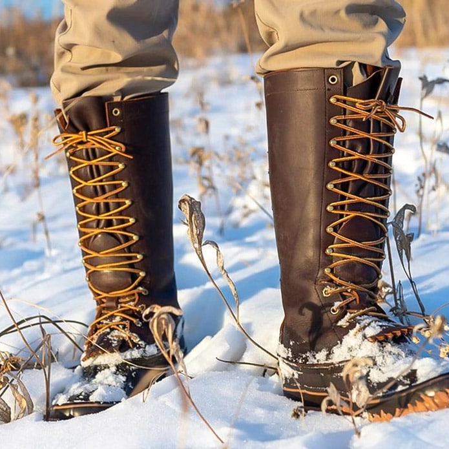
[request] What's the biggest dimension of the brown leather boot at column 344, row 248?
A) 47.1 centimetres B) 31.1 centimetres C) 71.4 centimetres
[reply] A
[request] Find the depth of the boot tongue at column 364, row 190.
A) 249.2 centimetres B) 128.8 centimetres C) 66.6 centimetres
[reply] B
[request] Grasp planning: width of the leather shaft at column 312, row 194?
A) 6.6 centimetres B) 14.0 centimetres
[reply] B
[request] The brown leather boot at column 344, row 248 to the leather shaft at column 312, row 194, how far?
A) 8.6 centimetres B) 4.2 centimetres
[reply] A
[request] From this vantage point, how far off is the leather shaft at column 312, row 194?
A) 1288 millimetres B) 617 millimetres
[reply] A
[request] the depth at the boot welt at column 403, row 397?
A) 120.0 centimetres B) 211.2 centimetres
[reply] A
